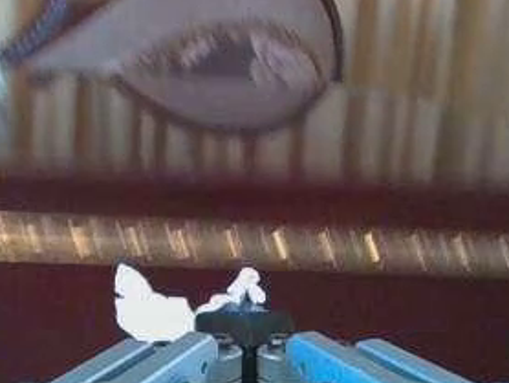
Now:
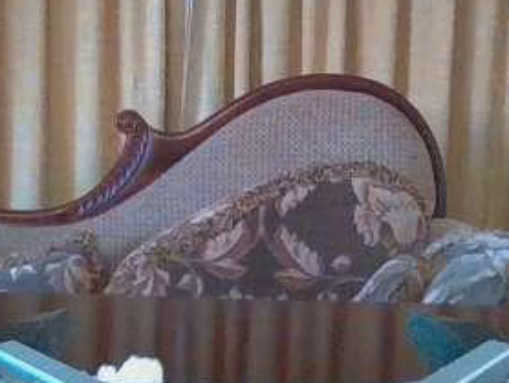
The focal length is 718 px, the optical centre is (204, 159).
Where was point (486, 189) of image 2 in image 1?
[389, 70]
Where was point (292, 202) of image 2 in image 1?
[194, 57]
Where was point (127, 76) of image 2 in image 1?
out of view
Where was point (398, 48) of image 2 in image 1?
out of view
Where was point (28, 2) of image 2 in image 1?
out of view
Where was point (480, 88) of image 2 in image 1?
out of view
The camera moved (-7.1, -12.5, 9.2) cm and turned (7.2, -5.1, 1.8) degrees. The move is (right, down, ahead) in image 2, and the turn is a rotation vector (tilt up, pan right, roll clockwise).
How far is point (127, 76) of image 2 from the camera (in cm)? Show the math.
Same point in image 1: out of view, so can't triangulate
Depth: about 228.1 cm
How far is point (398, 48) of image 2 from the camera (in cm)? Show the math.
Same point in image 1: out of view, so can't triangulate
Depth: about 233.0 cm
